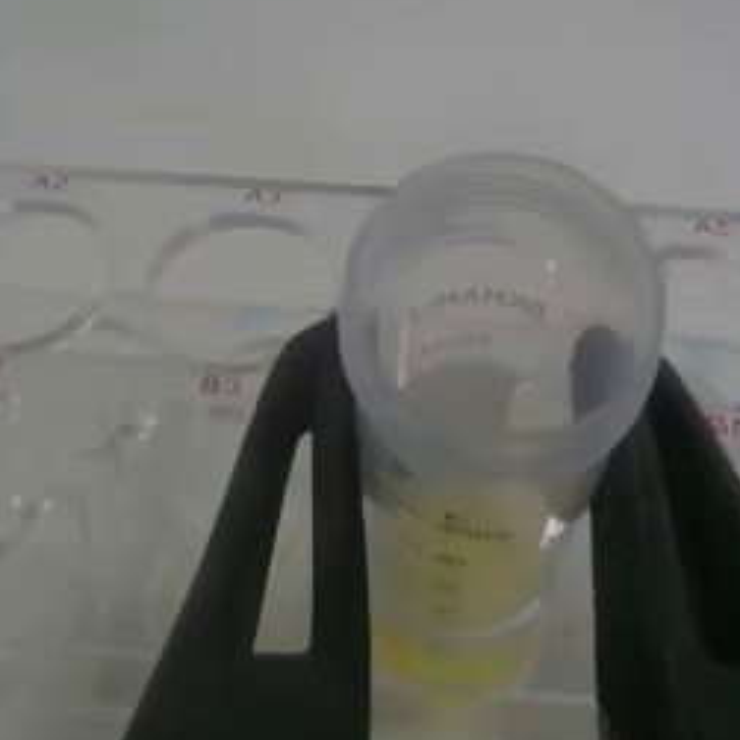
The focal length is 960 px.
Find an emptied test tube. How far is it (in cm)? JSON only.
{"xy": [499, 260], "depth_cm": 10.7}
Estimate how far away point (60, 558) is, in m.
0.200
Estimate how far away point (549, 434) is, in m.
0.093
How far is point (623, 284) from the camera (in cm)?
10.0
